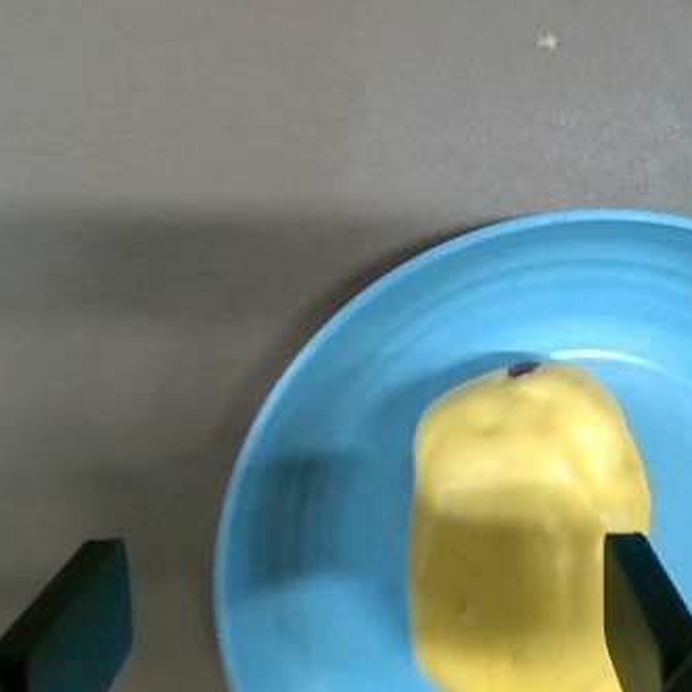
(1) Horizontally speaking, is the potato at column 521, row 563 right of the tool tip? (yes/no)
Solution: yes
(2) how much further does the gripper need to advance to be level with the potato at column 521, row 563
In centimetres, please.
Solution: 0.9 centimetres.
